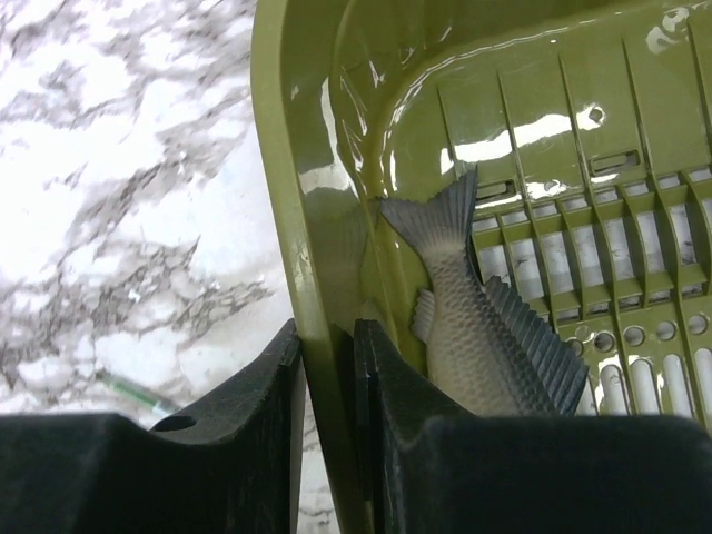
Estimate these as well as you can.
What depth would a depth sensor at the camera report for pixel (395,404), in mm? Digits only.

81

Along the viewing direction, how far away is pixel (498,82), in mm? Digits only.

250

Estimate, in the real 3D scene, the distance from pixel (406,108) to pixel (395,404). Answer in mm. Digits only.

205

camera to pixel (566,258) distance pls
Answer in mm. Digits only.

251

